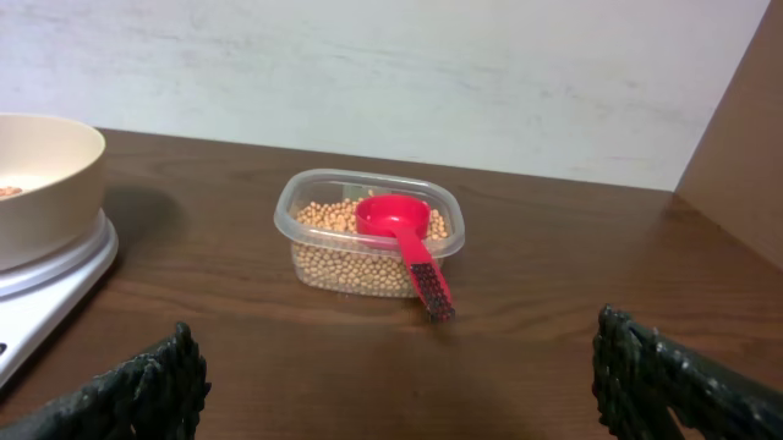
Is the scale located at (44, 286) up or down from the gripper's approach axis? down
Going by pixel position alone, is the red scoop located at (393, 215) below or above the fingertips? above
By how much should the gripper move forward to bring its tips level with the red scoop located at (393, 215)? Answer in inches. 10.0in
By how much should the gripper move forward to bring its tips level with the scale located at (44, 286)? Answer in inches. 6.3in
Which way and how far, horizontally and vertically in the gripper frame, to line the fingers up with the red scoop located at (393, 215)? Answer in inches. right 0.1in, down 2.9in
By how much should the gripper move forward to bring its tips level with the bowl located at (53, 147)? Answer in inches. 10.2in
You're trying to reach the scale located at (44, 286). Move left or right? left
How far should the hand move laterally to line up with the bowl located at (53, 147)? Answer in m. left 0.289m
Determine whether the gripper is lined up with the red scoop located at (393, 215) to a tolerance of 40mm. no
